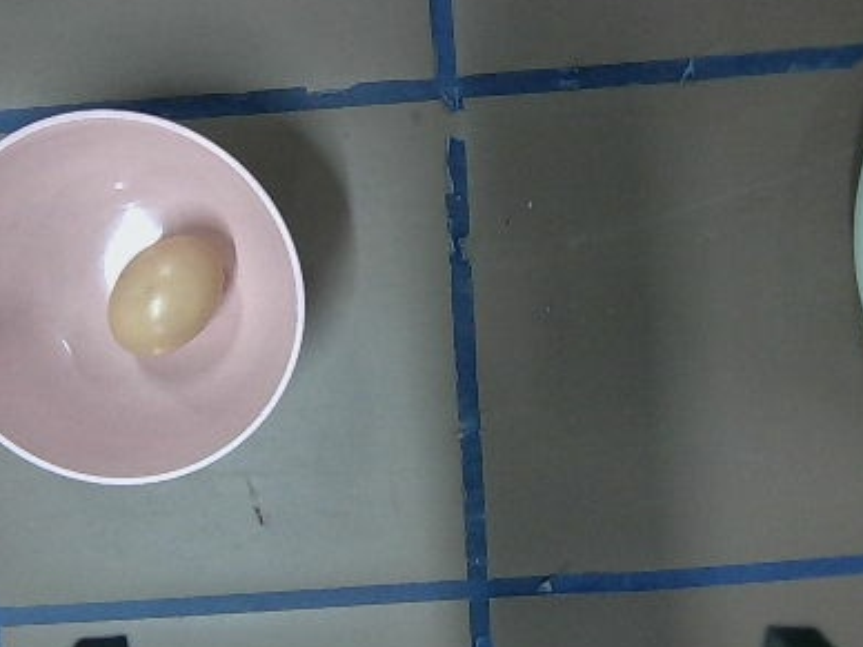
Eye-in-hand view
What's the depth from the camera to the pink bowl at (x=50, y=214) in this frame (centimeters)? Close to 44.2 centimeters.
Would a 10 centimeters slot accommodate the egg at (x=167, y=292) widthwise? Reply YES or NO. YES
